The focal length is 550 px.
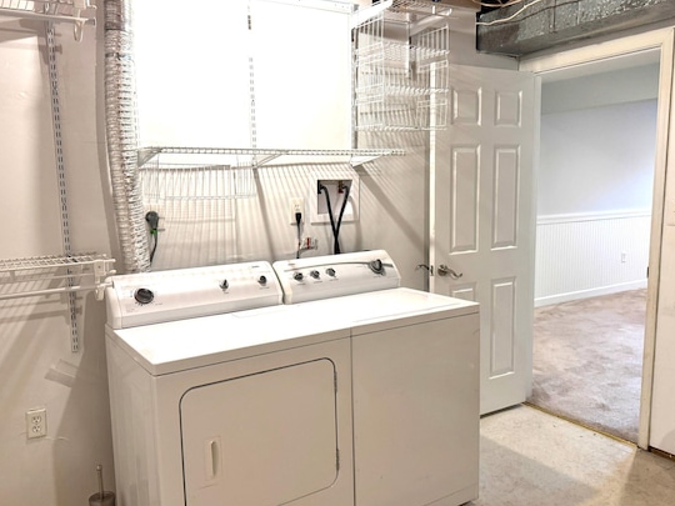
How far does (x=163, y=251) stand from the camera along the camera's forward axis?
7.50 feet

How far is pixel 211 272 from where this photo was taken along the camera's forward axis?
7.22ft

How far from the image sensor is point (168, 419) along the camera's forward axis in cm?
159

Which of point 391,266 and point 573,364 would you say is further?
point 573,364

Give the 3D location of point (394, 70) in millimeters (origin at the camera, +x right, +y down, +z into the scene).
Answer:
(288, -929, 2834)

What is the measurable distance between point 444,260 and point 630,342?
2590mm

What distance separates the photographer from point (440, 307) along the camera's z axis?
85.8 inches

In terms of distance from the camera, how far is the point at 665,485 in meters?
2.50

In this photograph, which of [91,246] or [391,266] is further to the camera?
[391,266]

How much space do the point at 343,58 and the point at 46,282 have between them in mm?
1672

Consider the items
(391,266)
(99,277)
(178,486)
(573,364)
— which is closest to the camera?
(178,486)

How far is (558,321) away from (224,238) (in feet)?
12.9

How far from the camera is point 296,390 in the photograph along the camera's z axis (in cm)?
182

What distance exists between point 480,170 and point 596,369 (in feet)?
6.30

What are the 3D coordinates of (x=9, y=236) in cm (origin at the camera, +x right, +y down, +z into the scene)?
(-121, -6, 198)

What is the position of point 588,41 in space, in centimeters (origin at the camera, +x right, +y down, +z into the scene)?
(128, -108, 289)

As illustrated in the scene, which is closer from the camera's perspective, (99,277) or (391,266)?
(99,277)

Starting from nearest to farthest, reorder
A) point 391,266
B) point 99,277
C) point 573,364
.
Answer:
point 99,277
point 391,266
point 573,364

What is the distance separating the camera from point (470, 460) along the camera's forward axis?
2.31 metres

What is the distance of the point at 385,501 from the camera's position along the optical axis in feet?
6.81

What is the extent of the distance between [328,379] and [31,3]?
1.71 m

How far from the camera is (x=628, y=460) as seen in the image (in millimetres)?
2723

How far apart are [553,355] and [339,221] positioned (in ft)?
8.16
